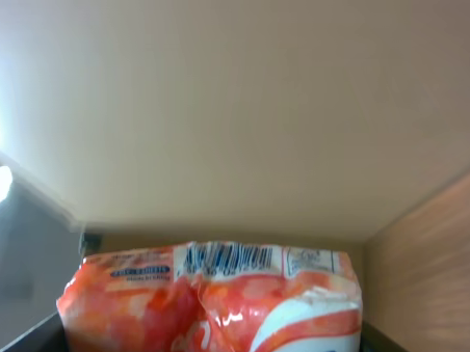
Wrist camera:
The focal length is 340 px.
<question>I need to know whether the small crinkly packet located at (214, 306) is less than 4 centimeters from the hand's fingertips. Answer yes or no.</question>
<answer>Yes</answer>
